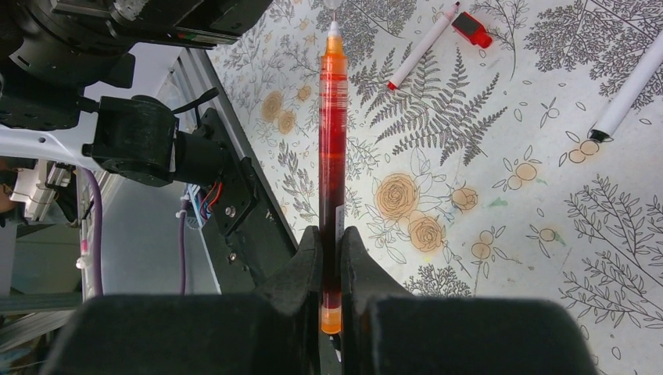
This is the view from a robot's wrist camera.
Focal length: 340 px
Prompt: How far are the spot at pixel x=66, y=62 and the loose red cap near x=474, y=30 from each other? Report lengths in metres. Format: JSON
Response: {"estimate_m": 0.269}

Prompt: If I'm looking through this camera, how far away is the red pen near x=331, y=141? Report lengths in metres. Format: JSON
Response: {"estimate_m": 0.115}

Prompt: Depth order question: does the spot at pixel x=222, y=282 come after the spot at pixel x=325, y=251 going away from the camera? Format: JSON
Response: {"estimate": true}

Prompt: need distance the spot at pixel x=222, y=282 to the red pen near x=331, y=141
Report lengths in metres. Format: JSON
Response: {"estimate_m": 0.349}

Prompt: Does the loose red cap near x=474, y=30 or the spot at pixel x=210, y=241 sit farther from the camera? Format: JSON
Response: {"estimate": "spot at pixel x=210, y=241"}

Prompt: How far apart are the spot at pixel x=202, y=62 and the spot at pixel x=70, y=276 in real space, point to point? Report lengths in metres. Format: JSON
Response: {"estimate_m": 2.875}

